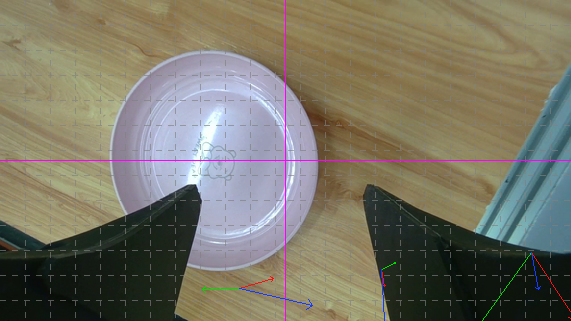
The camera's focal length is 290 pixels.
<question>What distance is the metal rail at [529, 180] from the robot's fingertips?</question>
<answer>24.7 cm.</answer>
